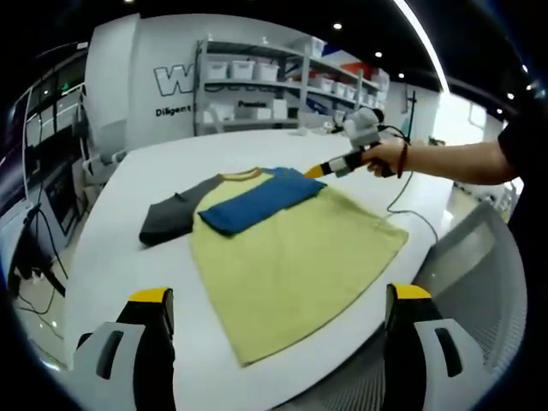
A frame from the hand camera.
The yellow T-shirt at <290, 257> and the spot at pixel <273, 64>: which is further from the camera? The spot at pixel <273, 64> is farther.
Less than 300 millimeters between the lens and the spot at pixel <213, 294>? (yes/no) Yes.
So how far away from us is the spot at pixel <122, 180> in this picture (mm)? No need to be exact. Depth: 453 millimeters.
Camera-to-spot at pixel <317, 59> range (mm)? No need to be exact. Roughly 2157 millimeters.
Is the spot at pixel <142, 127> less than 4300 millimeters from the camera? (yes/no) Yes.
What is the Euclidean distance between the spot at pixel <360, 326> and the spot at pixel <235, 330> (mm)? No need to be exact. 144 millimeters or so.
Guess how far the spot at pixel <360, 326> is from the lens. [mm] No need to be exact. About 163 millimeters from the camera.
